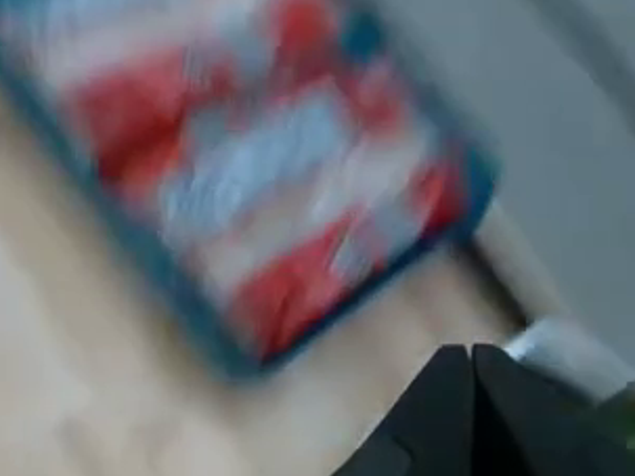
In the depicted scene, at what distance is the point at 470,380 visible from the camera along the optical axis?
0.088 meters

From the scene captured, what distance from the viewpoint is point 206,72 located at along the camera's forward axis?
1.189ft

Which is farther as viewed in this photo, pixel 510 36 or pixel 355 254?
pixel 510 36

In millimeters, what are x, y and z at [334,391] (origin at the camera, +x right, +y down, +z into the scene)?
(10, 84, 370)

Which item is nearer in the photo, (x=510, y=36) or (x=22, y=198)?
(x=22, y=198)

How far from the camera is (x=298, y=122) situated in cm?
36.9

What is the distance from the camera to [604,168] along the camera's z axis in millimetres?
1456

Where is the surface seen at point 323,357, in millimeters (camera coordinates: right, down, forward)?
(5, 66, 376)

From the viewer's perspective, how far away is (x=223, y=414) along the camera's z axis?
0.350 m

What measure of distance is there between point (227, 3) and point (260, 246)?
0.138m

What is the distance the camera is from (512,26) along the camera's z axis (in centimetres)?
155.5

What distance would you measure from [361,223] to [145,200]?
10.7 cm

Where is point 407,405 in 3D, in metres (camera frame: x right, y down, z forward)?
(0.011, 0.020, 0.079)

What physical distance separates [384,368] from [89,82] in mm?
213

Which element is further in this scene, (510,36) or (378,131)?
(510,36)

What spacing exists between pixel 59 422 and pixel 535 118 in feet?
4.362

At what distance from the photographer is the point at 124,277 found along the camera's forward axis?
1.202ft

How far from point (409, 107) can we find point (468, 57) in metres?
1.167

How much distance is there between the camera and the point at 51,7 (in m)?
0.357

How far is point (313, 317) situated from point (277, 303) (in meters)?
0.019

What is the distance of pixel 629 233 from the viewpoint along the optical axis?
4.590ft
